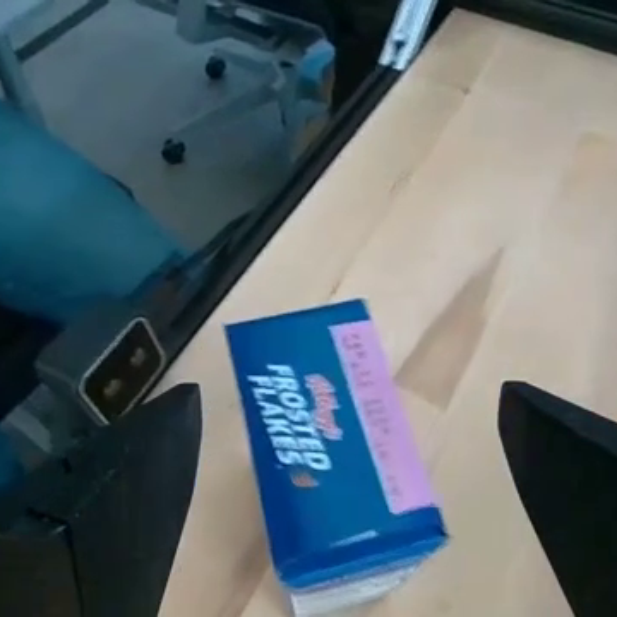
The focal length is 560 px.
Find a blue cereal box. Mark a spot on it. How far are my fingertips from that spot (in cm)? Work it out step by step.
Where the fingertips would meet: pixel (357, 403), depth ≈ 10.9 cm
Blue cereal box: pixel (355, 528), depth ≈ 13.1 cm
Forward = object depth - fingertip depth = 13.1 - 10.9 = 2.2 cm
Right of the fingertips ≈ 0.2 cm
Down from the fingertips ≈ 3.4 cm
Total distance = √(forward² + right² + down²) = √(2.2² + 0.2² + 3.4²) = 4.1 cm
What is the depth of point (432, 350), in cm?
29.8
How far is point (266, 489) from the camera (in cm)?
13.8
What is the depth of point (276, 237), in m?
0.341
